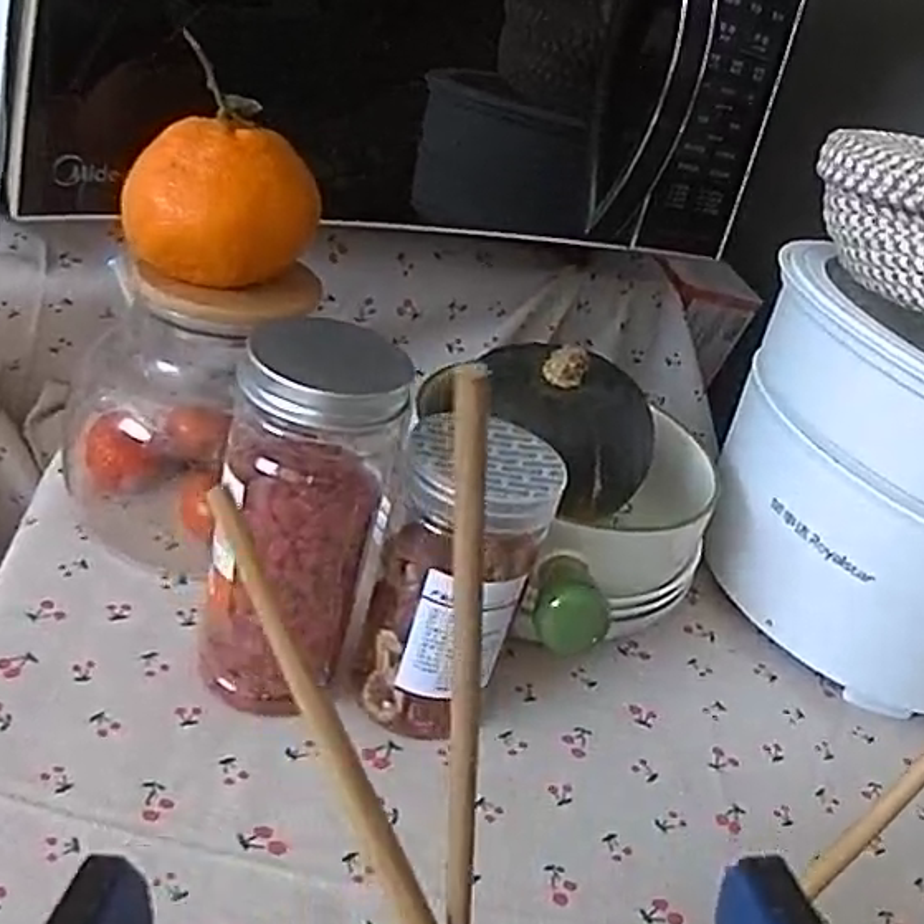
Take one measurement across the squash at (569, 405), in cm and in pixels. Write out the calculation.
True span ≈ 8.5 cm
Endpoints: (528, 344), (631, 496)
Span in pixels = √((631 − 528)² + (496 − 344)²) = 184 px
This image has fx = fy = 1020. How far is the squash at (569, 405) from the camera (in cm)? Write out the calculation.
Depth = focal length × true span ÷ span in pixels = 1020 × 8.5 ÷ 184 = 47.1 cm
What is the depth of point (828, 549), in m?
0.453
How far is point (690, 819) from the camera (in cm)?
40.7
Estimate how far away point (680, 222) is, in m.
0.602
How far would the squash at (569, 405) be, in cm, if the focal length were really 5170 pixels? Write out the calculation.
Depth = focal length × true span ÷ span in pixels = 5170 × 8.5 ÷ 184 = 238.8 cm
